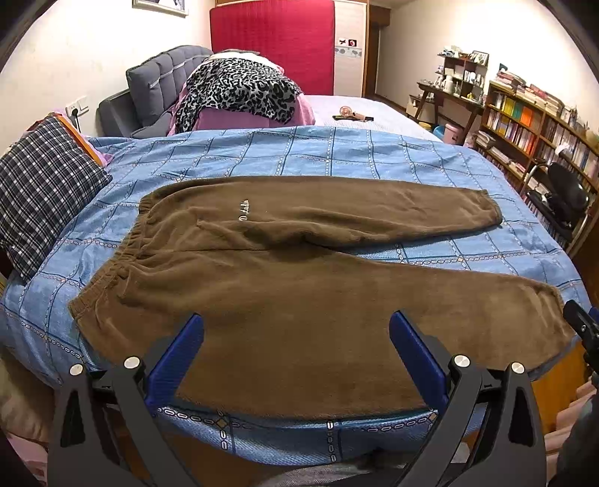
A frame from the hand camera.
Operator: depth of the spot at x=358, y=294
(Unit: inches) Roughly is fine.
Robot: 12
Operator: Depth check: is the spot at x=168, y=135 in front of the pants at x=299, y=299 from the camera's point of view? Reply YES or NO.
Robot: NO
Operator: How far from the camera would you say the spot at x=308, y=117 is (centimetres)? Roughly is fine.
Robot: 105
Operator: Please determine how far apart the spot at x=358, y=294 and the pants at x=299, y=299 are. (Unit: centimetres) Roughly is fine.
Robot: 8
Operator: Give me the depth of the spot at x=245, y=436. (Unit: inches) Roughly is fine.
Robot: 8
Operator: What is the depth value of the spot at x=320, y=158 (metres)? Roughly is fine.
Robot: 0.62
